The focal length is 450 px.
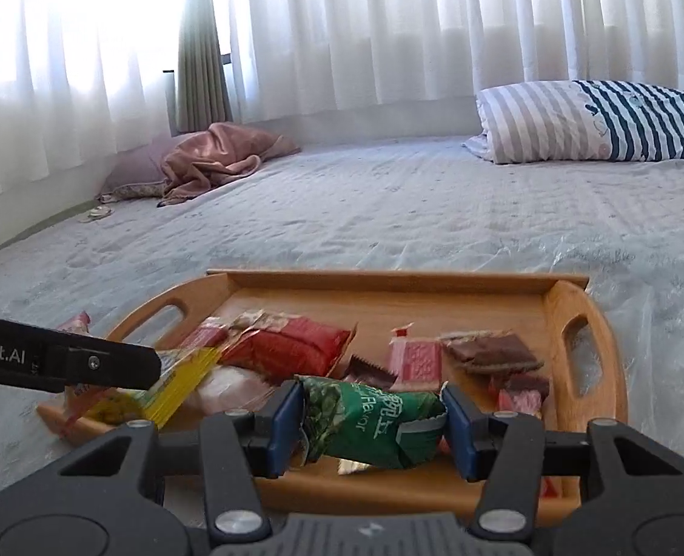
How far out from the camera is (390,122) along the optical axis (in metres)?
1.599

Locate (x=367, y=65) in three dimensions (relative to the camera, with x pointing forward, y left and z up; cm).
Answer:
(153.2, -8.5, 77.7)

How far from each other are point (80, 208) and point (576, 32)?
1.707 meters

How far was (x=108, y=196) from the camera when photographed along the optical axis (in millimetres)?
1290

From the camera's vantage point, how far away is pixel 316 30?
154.5 centimetres

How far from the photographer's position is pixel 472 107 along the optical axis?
1482 millimetres

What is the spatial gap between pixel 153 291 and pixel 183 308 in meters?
0.094

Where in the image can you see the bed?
(560, 212)

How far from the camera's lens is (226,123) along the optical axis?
1521 millimetres

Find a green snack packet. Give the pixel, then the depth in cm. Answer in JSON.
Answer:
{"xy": [372, 425], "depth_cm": 12.1}

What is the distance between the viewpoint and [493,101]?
1.117m

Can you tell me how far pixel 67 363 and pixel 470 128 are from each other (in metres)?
1.598

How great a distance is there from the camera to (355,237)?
22.83 inches

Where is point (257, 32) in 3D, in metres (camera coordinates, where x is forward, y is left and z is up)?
(1.580, 0.347, 0.963)

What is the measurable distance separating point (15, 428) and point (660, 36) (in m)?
1.875

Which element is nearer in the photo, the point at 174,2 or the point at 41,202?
the point at 41,202

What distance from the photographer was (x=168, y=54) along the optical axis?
1.494m

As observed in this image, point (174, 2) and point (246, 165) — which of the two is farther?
point (174, 2)
